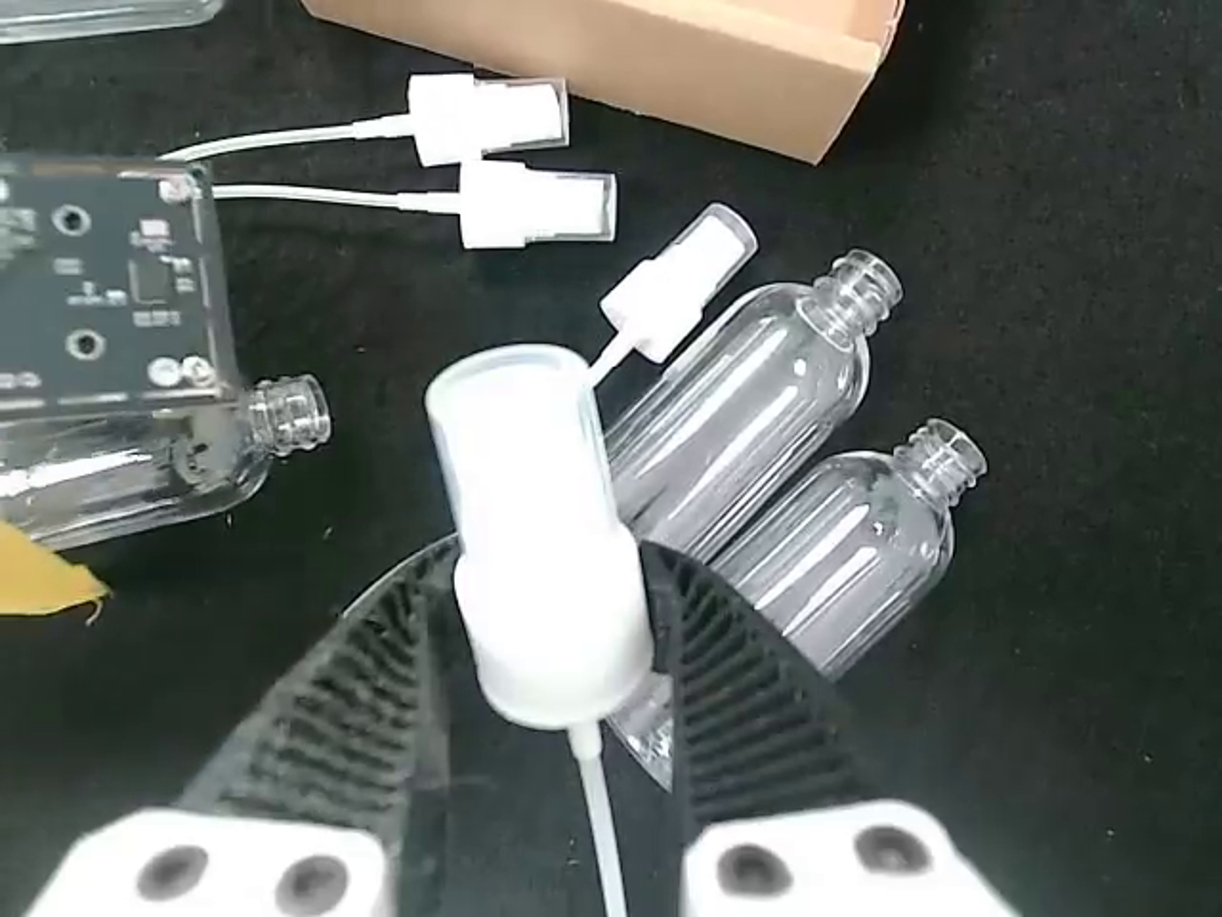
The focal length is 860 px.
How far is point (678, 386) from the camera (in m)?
0.225
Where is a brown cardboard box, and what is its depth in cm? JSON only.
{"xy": [770, 75], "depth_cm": 20.1}
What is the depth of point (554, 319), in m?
0.243
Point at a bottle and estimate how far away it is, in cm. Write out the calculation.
Pixel: (774, 377)
Opposite edges: (697, 338), (812, 450)
Size in the image = sqrt((812 - 697)**2 + (450 - 338)**2) = 161 px
Physical size ~ 4.2 cm
Depth = focal length * physical size / size in the image = 860 * 4.2 / 161 = 22.4 cm
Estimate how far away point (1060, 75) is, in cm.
24.6
